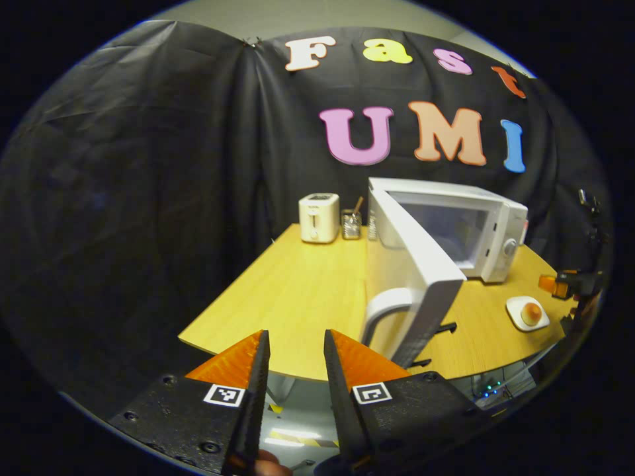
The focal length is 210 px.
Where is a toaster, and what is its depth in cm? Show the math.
Location: (319, 217)
Edges: (299, 218), (338, 218)
Apparent size = 338 - 299 = 39 px
Actual size ≈ 13.8 cm
Distance = focal length × actual size / apparent size = 210 × 13.8 / 39 = 74.3 cm
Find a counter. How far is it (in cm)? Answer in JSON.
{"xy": [282, 297], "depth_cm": 44.6}
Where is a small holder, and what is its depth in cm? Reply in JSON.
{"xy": [350, 223], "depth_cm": 75.9}
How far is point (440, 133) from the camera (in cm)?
63.4
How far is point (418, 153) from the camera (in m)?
0.72
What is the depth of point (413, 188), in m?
0.42
